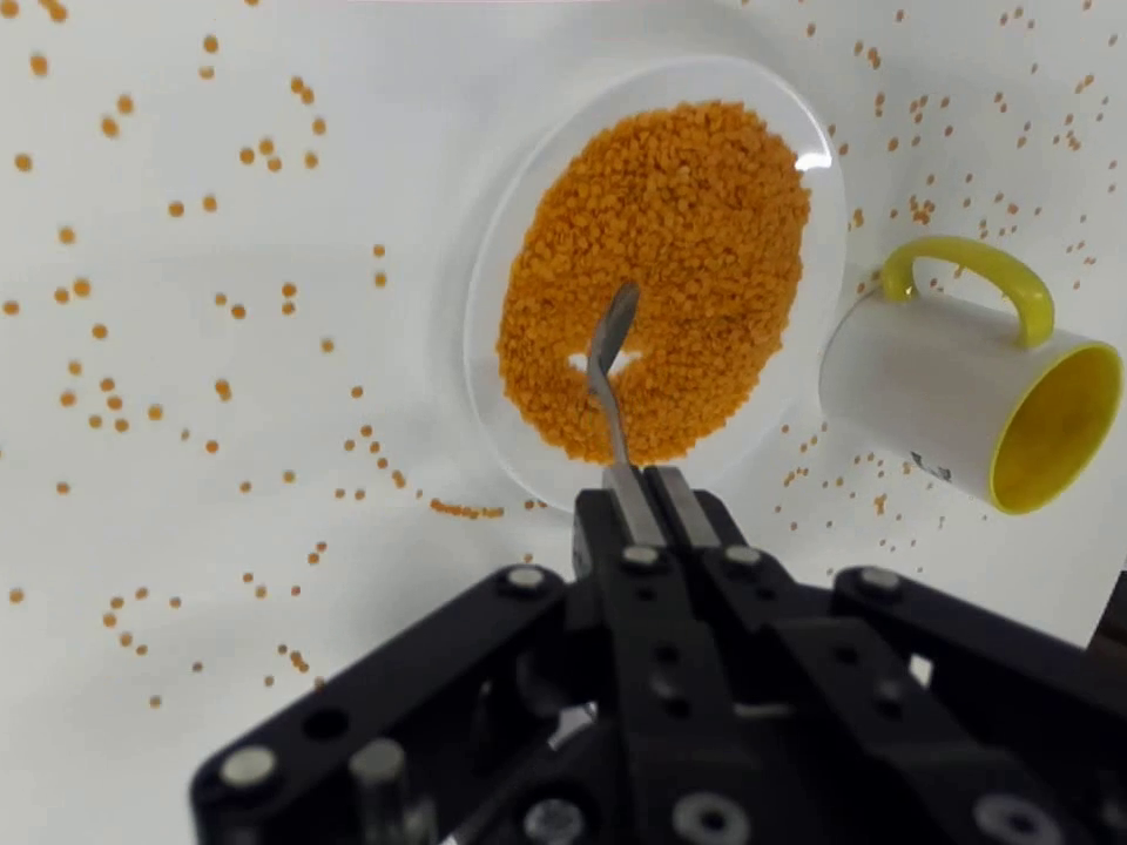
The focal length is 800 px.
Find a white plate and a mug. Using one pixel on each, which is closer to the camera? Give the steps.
White plate: at (703, 78), depth ≈ 29.2 cm
Mug: at (980, 394), depth ≈ 33.5 cm
Compare the depths: 29.2 < 33.5
Closer: white plate
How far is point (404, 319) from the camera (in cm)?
29.3
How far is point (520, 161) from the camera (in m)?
0.289
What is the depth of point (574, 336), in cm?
32.0
